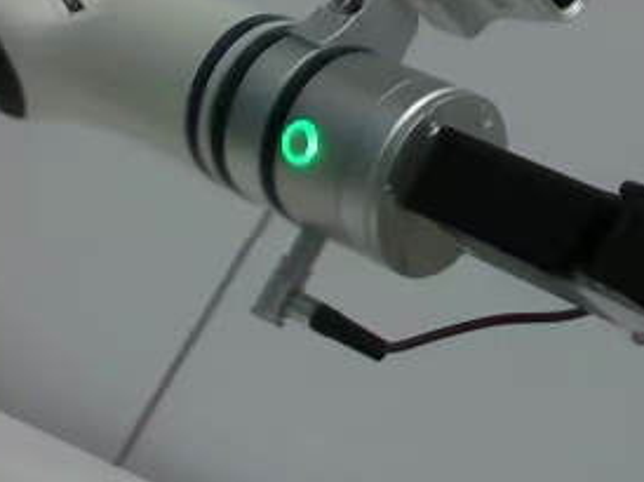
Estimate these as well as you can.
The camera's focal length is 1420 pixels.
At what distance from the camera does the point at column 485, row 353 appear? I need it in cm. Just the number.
81.6

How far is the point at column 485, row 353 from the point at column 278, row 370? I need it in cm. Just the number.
11.9

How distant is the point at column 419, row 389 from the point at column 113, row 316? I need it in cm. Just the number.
17.7

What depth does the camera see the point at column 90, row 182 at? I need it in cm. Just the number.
76.2

